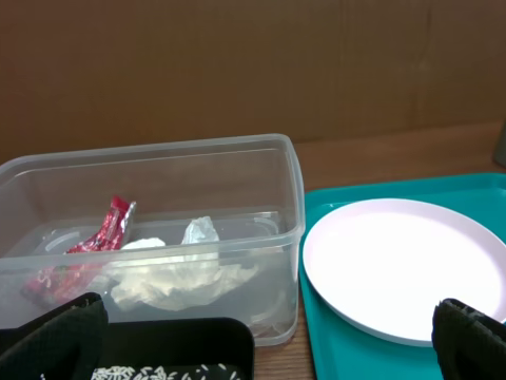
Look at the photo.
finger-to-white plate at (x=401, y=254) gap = 279 mm.
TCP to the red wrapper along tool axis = 113 mm.
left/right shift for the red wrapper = 150 mm left.
